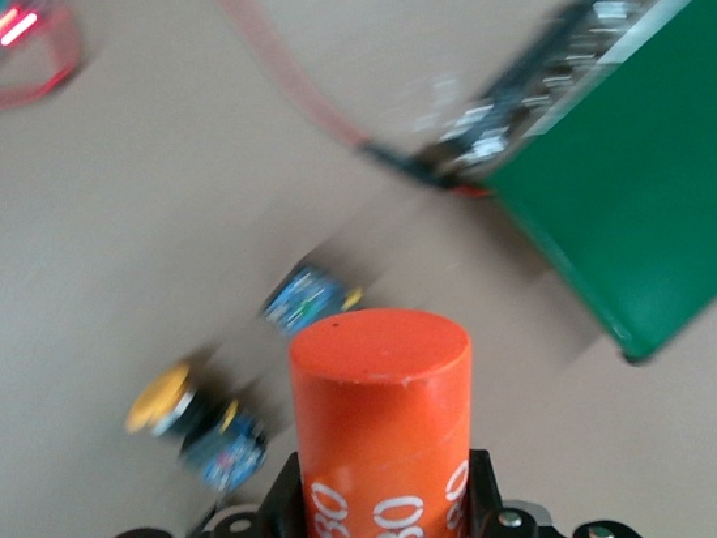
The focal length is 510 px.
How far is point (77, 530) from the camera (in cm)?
32.8
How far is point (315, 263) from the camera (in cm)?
30.8
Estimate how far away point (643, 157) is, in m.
0.256
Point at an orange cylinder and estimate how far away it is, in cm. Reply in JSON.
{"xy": [382, 375], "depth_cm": 11.2}
